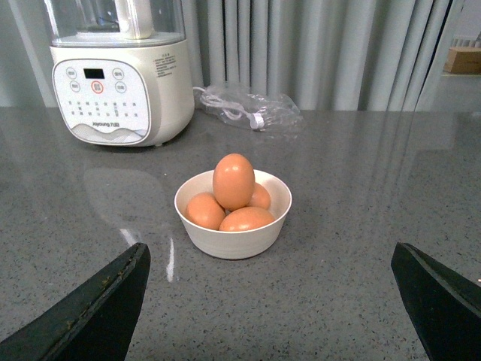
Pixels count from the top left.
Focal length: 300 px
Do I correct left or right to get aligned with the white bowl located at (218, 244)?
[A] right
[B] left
[B] left

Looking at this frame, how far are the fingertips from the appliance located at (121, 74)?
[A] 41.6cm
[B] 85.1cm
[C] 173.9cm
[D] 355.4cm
[A] 41.6cm

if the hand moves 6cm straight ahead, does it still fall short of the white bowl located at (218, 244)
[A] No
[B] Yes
[B] Yes

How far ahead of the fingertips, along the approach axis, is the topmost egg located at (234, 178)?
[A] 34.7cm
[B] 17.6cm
[B] 17.6cm

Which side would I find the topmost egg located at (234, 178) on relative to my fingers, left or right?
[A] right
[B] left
[B] left

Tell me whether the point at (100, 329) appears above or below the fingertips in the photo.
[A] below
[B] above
[A] below

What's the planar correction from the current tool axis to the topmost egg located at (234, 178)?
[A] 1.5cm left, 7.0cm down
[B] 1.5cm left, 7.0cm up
[A] 1.5cm left, 7.0cm down

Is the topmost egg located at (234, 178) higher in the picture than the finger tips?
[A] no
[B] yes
[B] yes

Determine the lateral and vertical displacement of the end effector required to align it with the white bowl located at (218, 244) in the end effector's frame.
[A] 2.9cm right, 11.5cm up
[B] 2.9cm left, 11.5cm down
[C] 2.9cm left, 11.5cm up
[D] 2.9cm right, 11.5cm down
[B] 2.9cm left, 11.5cm down

